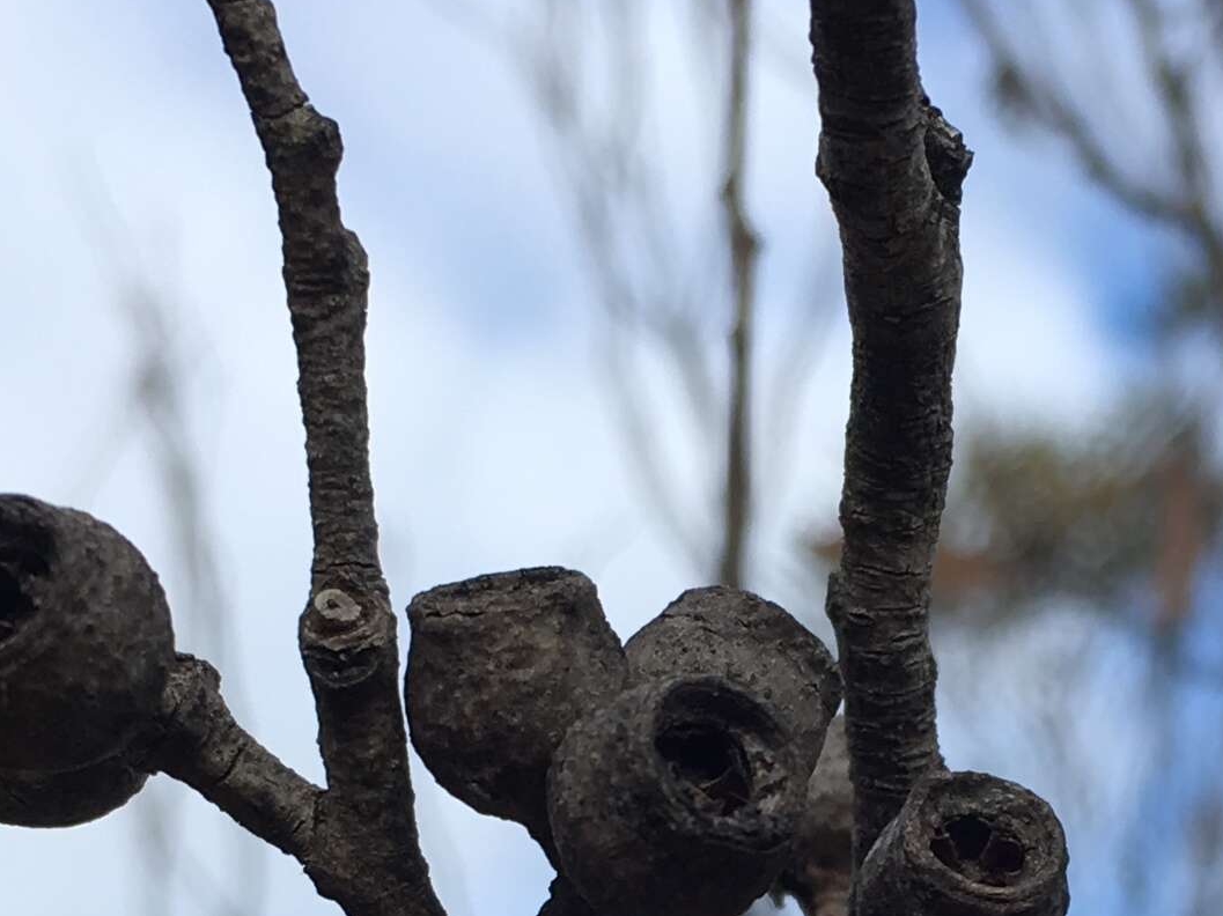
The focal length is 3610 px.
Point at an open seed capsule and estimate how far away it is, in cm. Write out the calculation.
Location: (506, 682)
Edges: (468, 804), (542, 569)
Span in the image = √((542 - 468)² + (804 - 569)²) = 246 px
Real span ≈ 1.1 cm
Depth = focal length · real span / span in the image = 3610 · 1.1 / 246 = 16.1 cm
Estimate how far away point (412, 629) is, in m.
0.162
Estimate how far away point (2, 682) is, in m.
0.150
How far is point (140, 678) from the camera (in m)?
0.154
